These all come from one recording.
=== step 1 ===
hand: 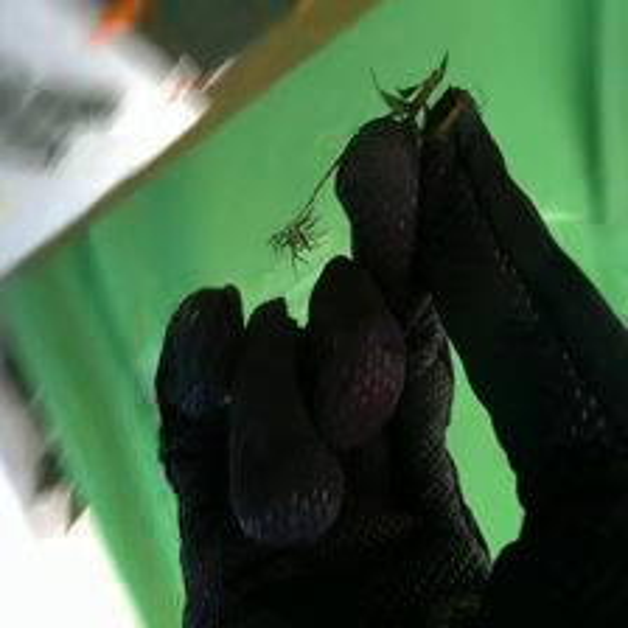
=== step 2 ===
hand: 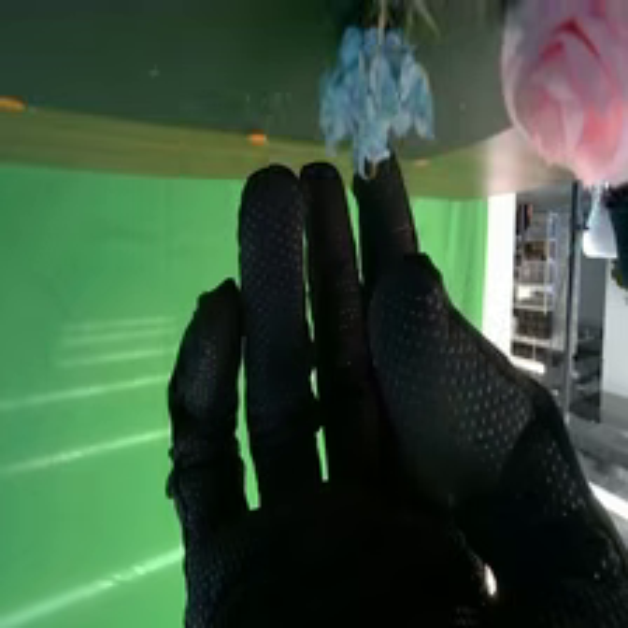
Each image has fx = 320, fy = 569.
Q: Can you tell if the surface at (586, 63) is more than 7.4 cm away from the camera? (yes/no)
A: Yes.
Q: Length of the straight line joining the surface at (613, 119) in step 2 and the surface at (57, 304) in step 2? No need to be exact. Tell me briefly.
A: Estimated: 41 cm.
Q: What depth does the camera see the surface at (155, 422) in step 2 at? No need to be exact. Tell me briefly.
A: Looks like 37 cm.
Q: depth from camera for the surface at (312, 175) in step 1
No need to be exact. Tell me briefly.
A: Roughly 49 cm from the viewpoint.
